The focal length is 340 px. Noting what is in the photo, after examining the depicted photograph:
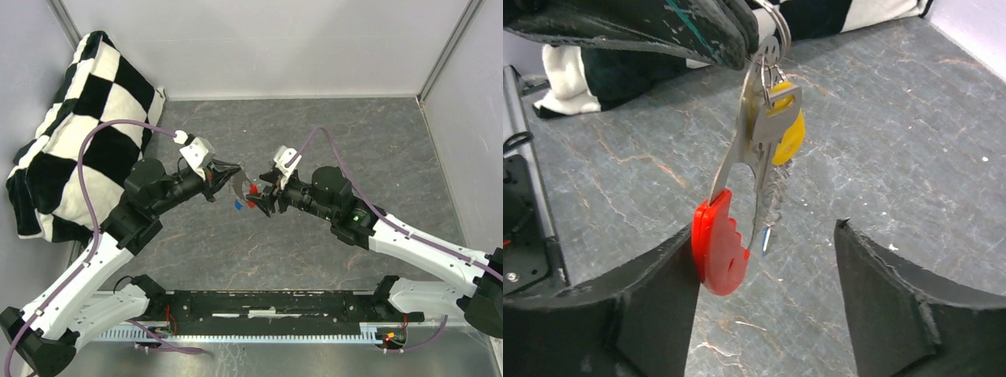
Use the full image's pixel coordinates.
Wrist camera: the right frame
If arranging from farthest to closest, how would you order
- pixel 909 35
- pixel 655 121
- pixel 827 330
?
pixel 909 35, pixel 655 121, pixel 827 330

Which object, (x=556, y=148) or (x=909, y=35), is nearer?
(x=556, y=148)

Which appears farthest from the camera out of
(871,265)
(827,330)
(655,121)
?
(655,121)

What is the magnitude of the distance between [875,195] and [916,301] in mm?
392

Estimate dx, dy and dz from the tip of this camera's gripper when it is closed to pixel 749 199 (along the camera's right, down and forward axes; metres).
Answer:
(-0.013, -0.003, 0.295)

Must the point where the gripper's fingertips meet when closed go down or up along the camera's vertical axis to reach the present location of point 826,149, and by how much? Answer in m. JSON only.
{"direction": "up", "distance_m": 0.073}

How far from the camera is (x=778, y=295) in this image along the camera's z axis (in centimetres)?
37.9

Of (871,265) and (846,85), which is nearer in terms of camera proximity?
(871,265)

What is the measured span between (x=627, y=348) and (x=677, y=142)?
17.53 inches

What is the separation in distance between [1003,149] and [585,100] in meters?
0.620

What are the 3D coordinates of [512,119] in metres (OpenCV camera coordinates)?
(-0.368, -0.105, 0.537)

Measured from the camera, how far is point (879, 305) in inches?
3.49

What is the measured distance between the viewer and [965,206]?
42.2 centimetres

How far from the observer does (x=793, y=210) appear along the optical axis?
43.3cm

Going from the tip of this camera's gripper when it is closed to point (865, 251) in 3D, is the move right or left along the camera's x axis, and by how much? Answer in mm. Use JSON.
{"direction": "right", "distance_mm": 28}

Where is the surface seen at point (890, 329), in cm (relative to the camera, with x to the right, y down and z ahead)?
(3.3, 3.4, 8.1)

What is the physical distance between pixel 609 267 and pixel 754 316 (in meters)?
0.180

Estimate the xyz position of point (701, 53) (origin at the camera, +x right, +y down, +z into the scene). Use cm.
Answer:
(-1.6, -4.2, 10.5)

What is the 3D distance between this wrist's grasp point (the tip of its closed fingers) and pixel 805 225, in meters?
0.279

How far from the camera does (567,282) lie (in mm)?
401

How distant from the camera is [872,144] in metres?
0.479

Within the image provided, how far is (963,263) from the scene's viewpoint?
385 mm

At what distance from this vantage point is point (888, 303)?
0.081 meters

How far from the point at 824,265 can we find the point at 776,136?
29.8cm

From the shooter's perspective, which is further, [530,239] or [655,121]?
[655,121]

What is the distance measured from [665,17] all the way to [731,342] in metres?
0.333

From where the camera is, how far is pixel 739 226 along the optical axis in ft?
1.394
